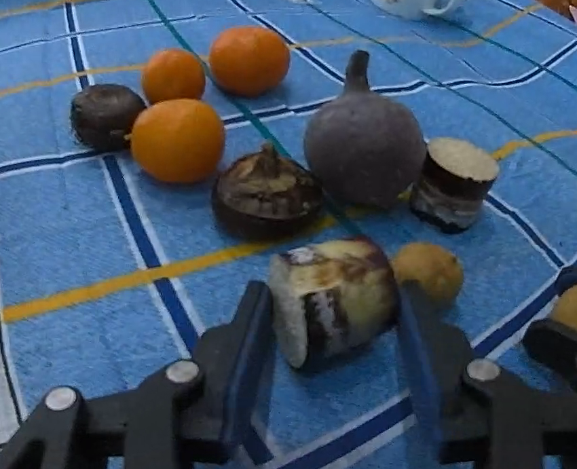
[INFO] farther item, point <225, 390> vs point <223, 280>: Point <223, 280>
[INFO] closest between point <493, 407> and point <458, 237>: Point <493, 407>
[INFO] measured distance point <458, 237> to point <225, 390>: 5.1 inches
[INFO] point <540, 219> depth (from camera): 7.1 inches
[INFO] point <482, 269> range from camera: 6.2 inches
